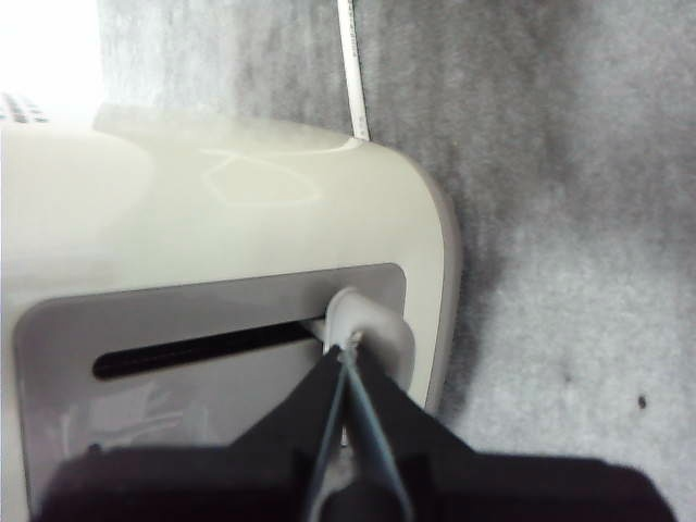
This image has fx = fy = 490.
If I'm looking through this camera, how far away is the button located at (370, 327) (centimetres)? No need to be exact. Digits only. 13
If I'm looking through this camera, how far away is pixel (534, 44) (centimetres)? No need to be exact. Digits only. 16
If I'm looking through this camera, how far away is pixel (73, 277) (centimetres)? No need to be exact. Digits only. 10
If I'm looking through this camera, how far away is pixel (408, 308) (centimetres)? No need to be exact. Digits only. 17
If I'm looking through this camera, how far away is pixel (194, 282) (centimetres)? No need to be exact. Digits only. 12
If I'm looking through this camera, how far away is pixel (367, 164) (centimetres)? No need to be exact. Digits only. 17
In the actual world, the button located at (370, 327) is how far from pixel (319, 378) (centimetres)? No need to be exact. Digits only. 3
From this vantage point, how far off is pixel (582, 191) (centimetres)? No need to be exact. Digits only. 15
